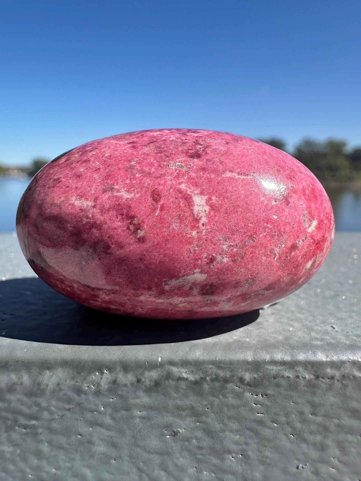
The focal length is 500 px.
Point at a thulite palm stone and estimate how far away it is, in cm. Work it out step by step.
Location: (176, 223)
Edges: (17, 223), (332, 225)
Span in the image = √((332 - 17)² + (225 - 223)²) = 315 px
True span ≈ 6.4 cm
Depth = focal length × true span / span in the image = 500 × 6.4 / 315 = 10.2 cm
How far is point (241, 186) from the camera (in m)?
0.101
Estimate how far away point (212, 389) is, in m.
0.097
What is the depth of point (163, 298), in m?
0.102
